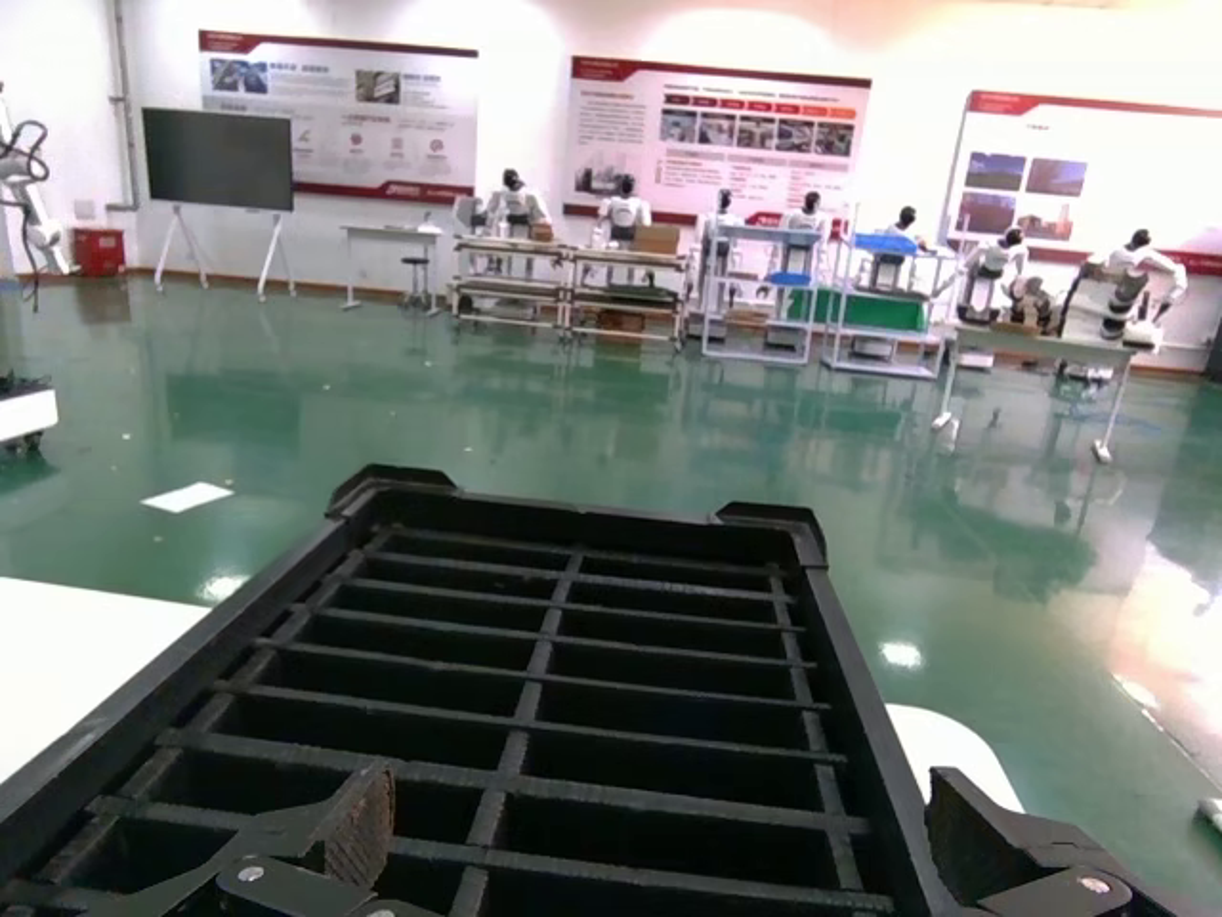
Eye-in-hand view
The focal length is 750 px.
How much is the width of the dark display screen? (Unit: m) 0.81 meters.
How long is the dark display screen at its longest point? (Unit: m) 1.37 meters.
